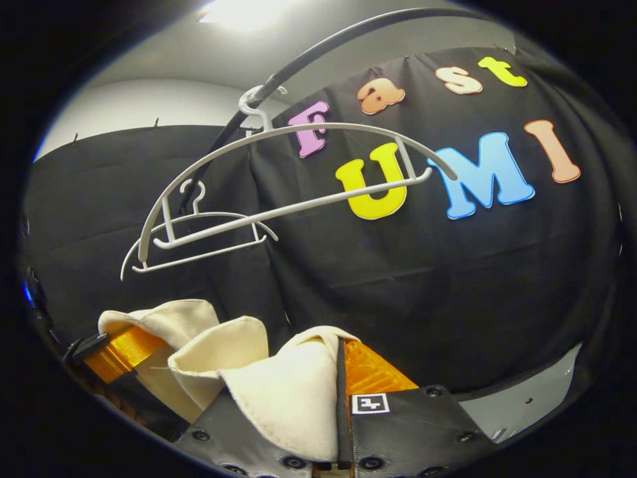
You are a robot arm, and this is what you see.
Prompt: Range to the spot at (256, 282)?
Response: Estimated at 0.930 metres.

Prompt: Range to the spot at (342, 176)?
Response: Estimated at 0.886 metres.

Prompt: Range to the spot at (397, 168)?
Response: Estimated at 0.734 metres.

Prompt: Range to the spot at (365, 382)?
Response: Estimated at 0.084 metres.

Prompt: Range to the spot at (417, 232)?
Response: Estimated at 0.683 metres.

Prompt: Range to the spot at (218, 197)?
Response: Estimated at 0.985 metres.

